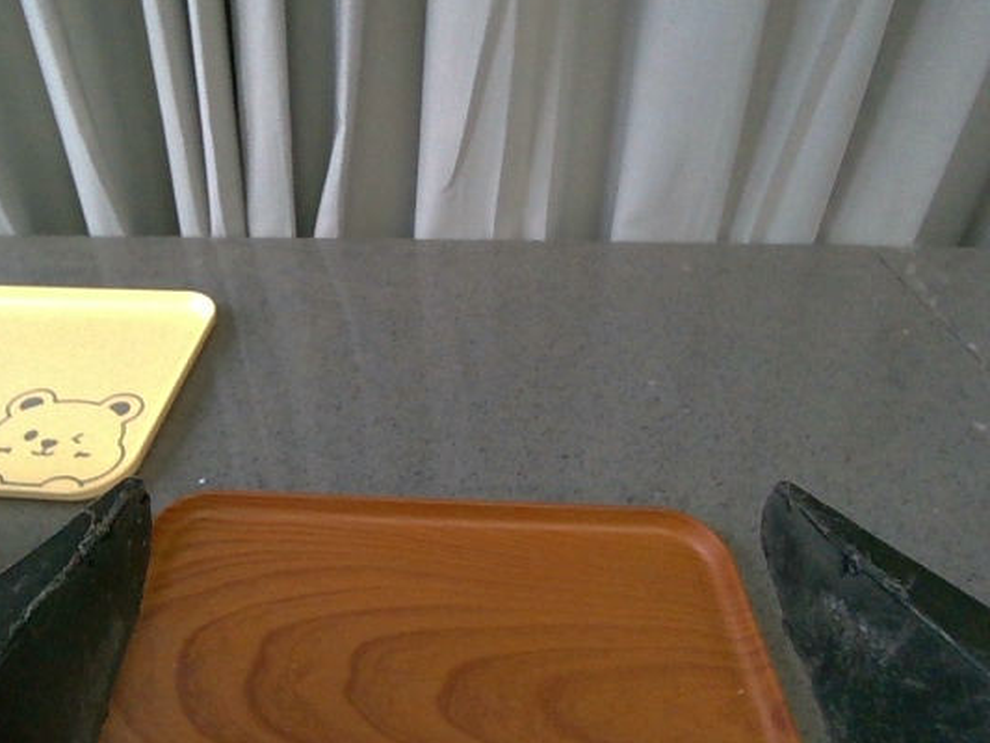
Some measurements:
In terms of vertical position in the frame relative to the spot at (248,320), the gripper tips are further down.
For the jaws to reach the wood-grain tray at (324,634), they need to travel 42 mm to the left, 227 mm down and 155 mm forward.
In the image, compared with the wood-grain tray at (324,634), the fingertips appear higher.
